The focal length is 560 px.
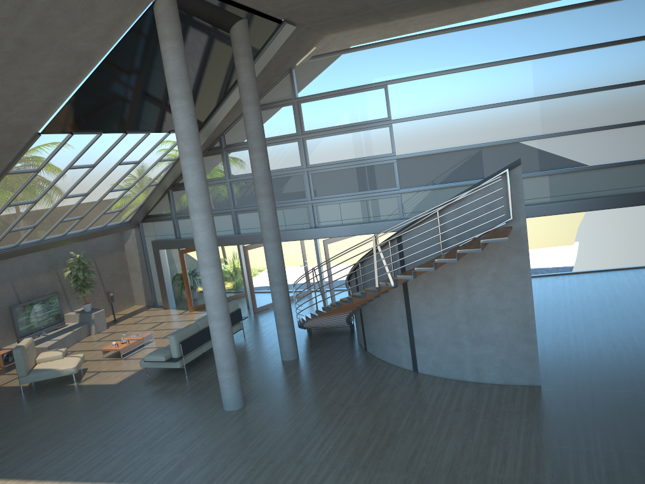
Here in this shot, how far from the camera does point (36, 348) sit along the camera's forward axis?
14.5m

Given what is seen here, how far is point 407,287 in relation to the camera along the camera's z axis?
10041 mm

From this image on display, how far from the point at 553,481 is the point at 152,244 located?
570 inches

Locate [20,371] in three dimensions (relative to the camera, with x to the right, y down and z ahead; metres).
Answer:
(-6.47, 2.78, 12.06)

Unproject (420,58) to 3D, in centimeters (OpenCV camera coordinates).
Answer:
(240, -451, 1385)

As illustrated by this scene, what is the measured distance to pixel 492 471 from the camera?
6.90 metres

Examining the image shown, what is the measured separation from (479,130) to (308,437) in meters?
8.78

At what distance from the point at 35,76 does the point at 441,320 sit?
25.1 ft

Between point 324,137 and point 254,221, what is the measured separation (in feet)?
10.6

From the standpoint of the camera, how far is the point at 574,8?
12.9 metres

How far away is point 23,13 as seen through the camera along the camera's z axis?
744cm

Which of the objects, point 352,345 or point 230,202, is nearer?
point 352,345

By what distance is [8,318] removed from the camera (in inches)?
598

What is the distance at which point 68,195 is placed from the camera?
1342 centimetres

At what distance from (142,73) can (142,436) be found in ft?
21.2

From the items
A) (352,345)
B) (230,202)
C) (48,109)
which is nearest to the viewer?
(48,109)

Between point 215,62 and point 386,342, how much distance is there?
6761mm

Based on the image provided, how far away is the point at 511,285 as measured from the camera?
892 cm

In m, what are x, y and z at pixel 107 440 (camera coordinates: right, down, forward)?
(-3.55, 3.28, 9.30)

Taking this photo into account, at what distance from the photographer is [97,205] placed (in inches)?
594

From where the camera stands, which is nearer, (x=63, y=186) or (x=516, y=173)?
(x=516, y=173)

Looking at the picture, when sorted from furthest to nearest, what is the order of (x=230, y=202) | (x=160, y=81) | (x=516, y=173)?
1. (x=230, y=202)
2. (x=160, y=81)
3. (x=516, y=173)

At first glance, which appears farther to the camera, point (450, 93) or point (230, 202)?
point (230, 202)
